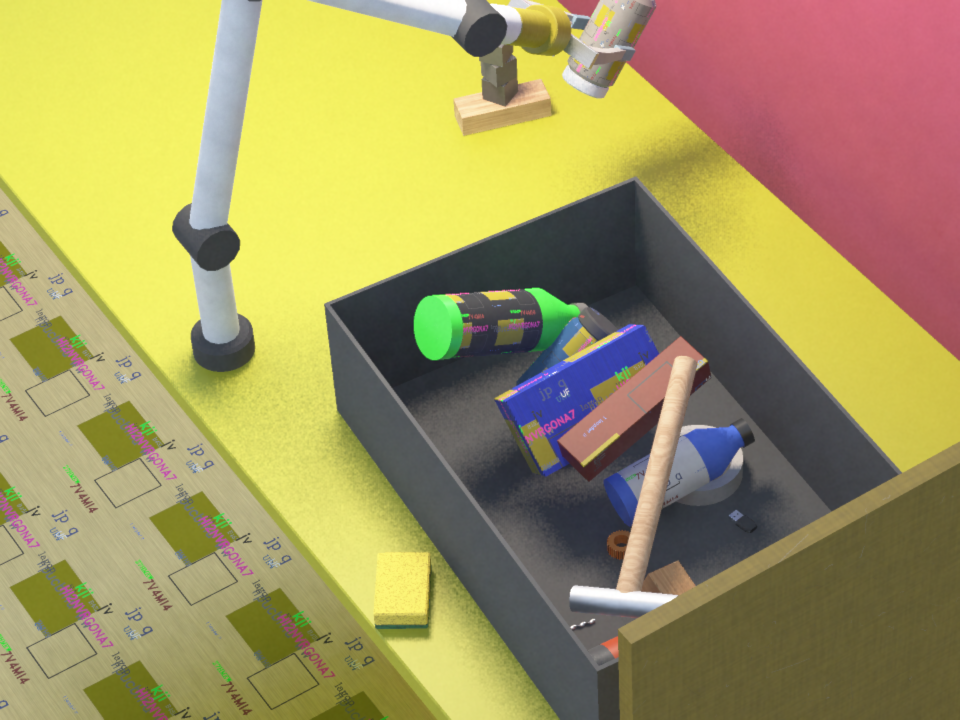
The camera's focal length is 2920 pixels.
The bottle at 490,323 — depth, in feet?
10.4 ft
Estimate the distance from the camera to the hammer at 645,511. Report lengths in feet.
9.8 ft
Is the surface at 546,532 in excess of 20 ft from the lens? Answer yes or no.
No
